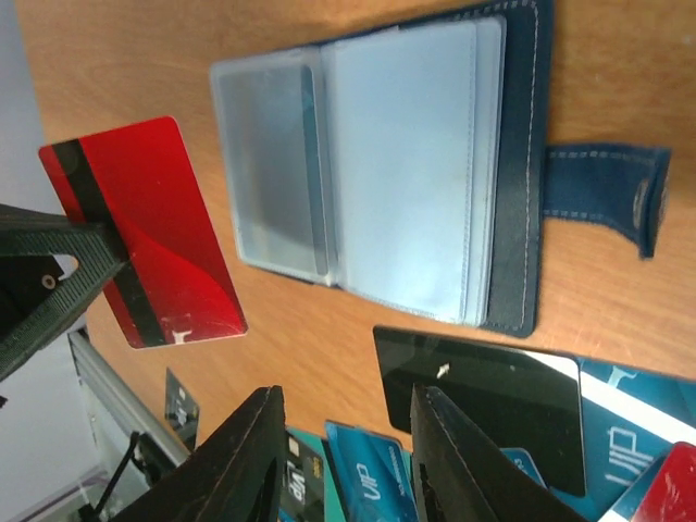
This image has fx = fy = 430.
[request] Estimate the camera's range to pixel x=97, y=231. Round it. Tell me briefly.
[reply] 15 cm from the camera.
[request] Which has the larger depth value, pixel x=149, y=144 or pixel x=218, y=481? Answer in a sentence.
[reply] Pixel x=149, y=144 is more distant.
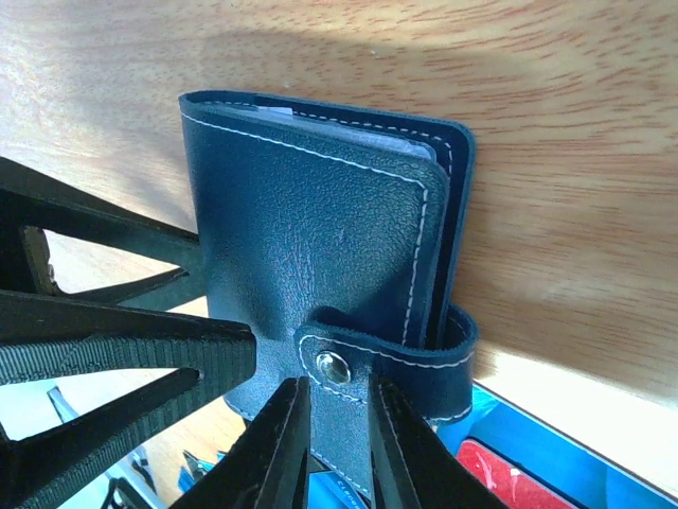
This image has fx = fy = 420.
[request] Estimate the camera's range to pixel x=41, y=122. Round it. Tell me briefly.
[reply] 21 cm from the camera.
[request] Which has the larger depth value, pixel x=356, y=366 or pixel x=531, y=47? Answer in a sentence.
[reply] Pixel x=356, y=366 is more distant.
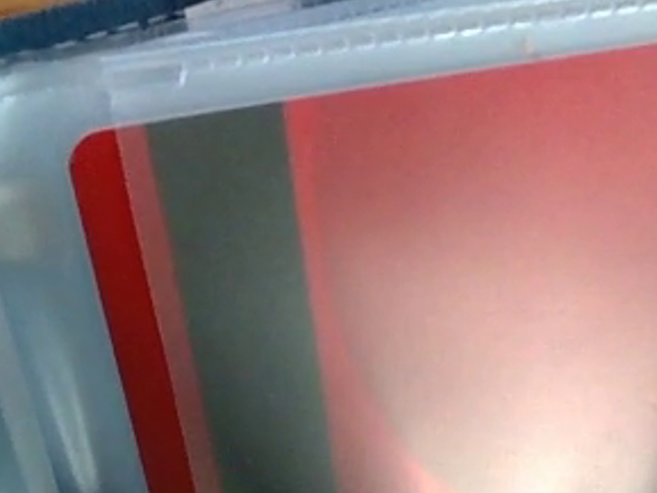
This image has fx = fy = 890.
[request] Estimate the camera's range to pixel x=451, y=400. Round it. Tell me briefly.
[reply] 9 cm from the camera.
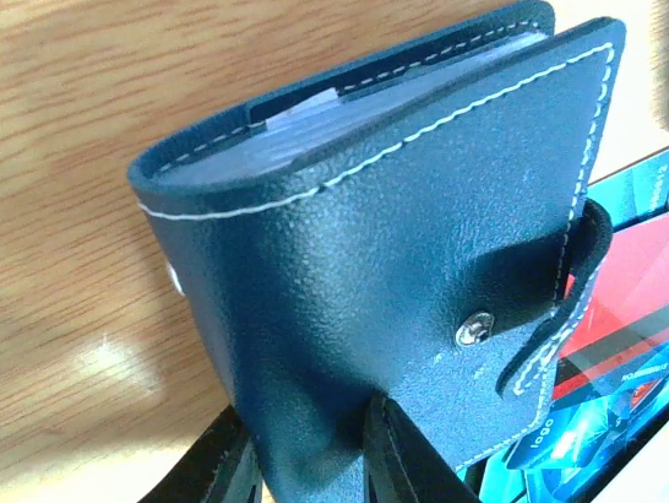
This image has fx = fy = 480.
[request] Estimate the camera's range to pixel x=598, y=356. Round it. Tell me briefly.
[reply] 15 cm from the camera.
